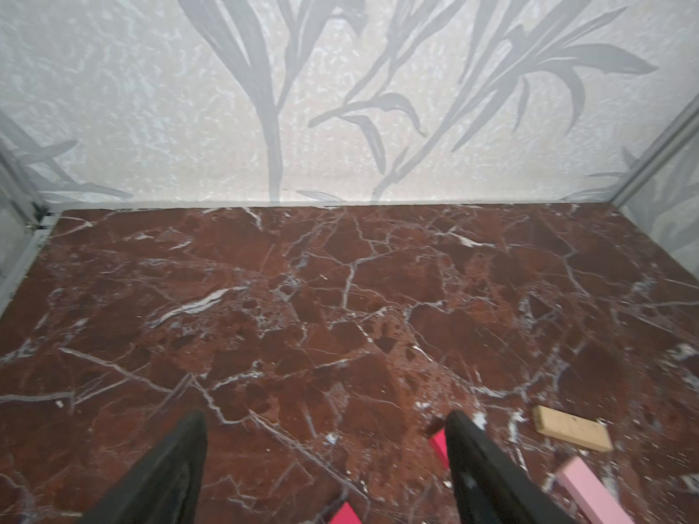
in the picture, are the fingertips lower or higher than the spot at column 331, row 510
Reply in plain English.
The fingertips are higher in the picture.
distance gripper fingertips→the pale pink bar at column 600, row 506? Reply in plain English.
The Euclidean distance from the gripper fingertips to the pale pink bar at column 600, row 506 is 38 centimeters.
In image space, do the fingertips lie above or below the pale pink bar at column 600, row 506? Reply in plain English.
In the image, the fingertips are above the pale pink bar at column 600, row 506.
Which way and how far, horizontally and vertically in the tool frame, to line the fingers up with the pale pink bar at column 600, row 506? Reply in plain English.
To center the pale pink bar at column 600, row 506 on the tool axis, the gripper moves 27 centimeters to the right and 25 centimeters down.
